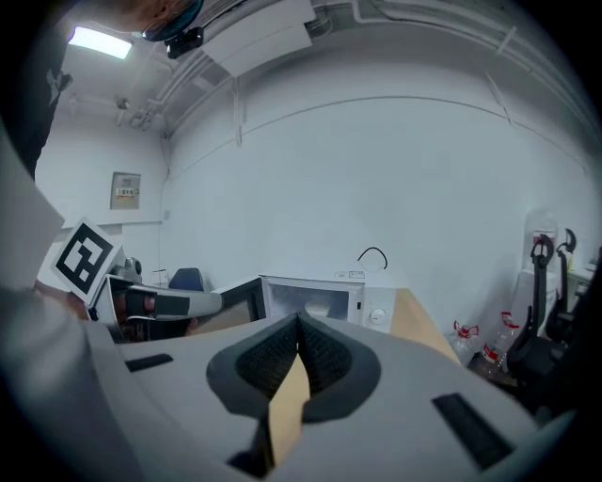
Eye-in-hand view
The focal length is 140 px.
**Question:** Could you estimate how far pixel (x=197, y=244) is from the camera?
a. 140.6 centimetres b. 79.3 centimetres
**Answer:** a. 140.6 centimetres

**Question:** Estimate how far from the lens pixel (x=232, y=223) is.
a. 440.4 centimetres b. 284.2 centimetres c. 118.4 centimetres d. 183.4 centimetres
**Answer:** c. 118.4 centimetres

**Question:** Let me know the depth of pixel (x=386, y=162).
a. 74.4 centimetres b. 122.3 centimetres c. 200.9 centimetres d. 330.2 centimetres
**Answer:** a. 74.4 centimetres

**Question:** Give me the depth of pixel (x=403, y=333).
a. 85.0 centimetres b. 39.8 centimetres
**Answer:** b. 39.8 centimetres

